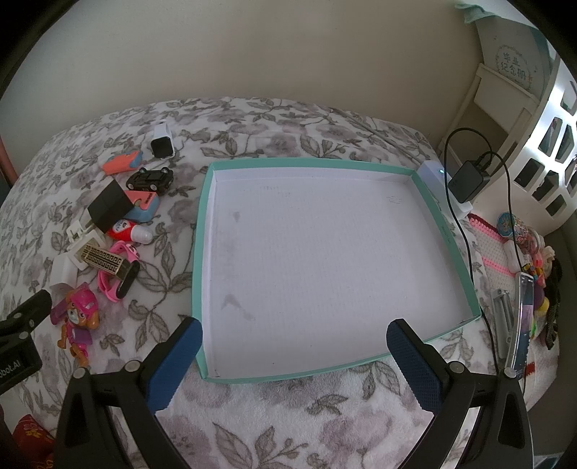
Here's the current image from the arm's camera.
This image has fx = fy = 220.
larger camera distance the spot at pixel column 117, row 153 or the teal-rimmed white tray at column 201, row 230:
The spot at pixel column 117, row 153.
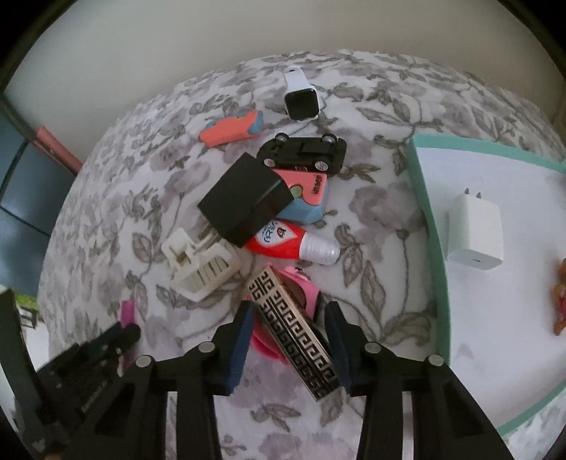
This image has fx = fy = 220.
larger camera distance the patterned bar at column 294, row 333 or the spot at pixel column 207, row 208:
The spot at pixel column 207, row 208.
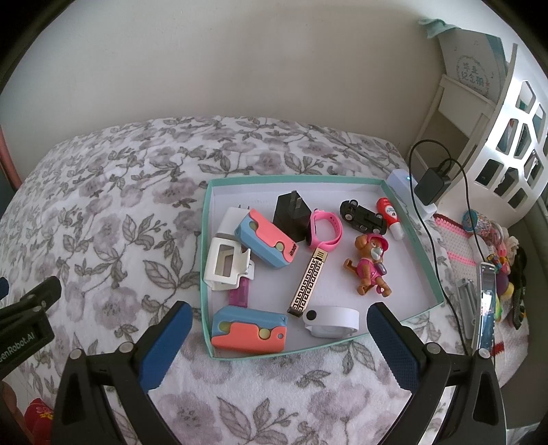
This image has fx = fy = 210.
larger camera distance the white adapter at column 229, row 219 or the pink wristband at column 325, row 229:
The pink wristband.
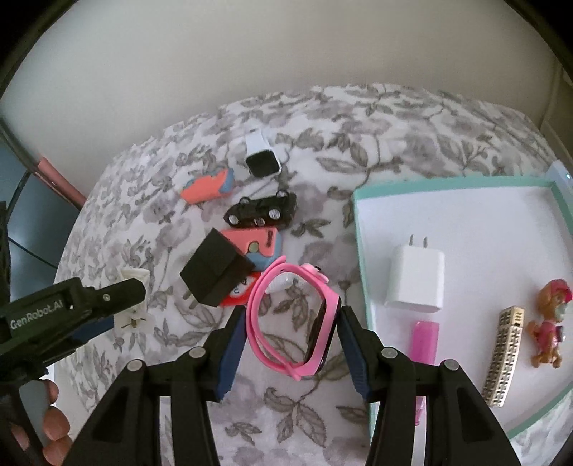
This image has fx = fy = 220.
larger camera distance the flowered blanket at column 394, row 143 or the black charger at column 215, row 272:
The flowered blanket.
